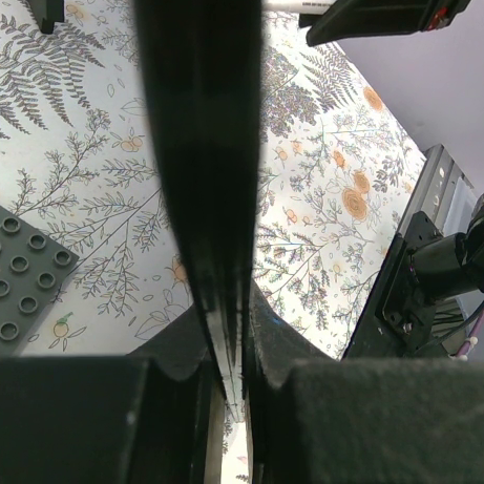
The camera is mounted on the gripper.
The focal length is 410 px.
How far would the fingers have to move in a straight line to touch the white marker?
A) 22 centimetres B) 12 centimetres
A
